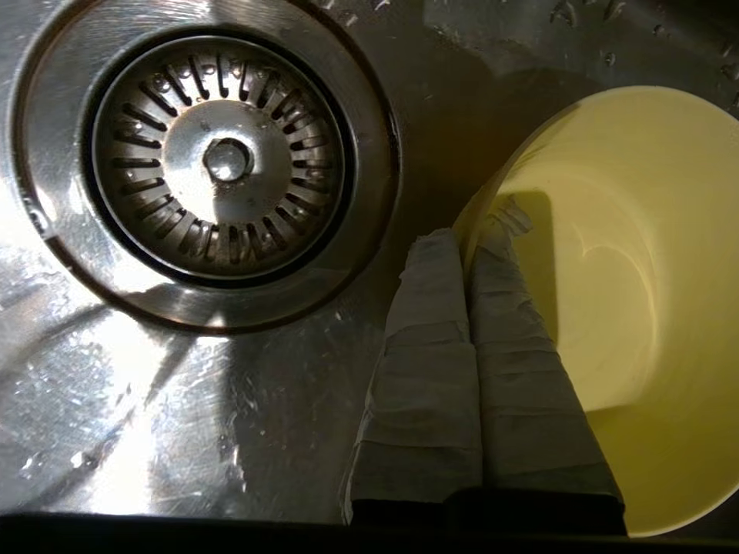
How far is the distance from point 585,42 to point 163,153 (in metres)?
0.17

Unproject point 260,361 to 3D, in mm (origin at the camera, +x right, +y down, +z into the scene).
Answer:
(-44, 35, 209)

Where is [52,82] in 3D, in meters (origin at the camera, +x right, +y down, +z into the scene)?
(-0.103, -0.063, 0.170)

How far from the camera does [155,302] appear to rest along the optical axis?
20.1 cm

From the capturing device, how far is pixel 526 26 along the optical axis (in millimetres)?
195

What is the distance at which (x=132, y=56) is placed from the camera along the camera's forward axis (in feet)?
0.57

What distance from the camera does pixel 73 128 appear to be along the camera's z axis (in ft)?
0.57

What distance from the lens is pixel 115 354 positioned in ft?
0.65

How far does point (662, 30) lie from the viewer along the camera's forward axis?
20.7 cm

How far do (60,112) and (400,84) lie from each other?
0.12 m

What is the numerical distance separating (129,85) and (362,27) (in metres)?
0.08

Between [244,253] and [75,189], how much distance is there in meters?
0.06

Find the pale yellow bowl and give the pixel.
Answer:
(687,308)

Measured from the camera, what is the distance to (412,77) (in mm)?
190

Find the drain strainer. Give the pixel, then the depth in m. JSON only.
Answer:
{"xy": [221, 158], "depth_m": 0.187}

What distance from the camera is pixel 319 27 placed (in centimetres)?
18.2
